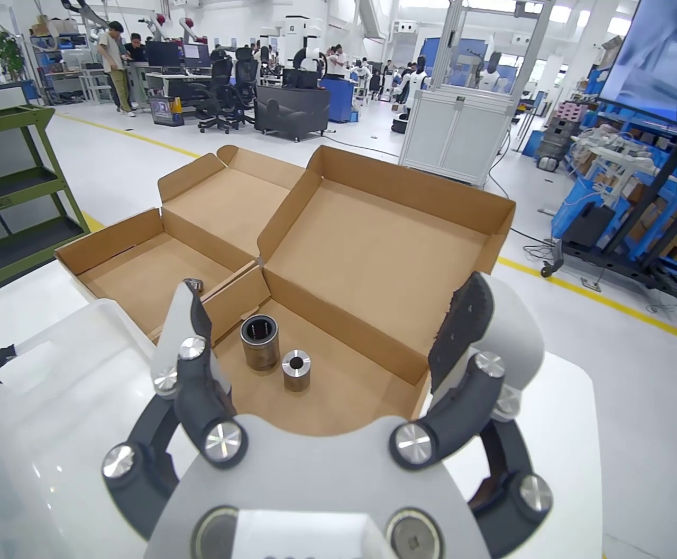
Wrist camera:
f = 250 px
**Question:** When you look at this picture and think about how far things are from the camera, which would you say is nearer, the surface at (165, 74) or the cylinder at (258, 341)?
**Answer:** The cylinder at (258, 341).

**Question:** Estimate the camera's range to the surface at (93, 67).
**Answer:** Approximately 4.05 metres.

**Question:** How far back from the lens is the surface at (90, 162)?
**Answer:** Approximately 2.41 metres.

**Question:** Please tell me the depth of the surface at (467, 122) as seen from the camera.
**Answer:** Approximately 2.31 metres.

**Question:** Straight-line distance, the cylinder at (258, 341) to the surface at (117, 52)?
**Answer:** Approximately 5.81 metres.

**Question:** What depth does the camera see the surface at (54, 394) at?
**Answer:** Approximately 0.32 metres.

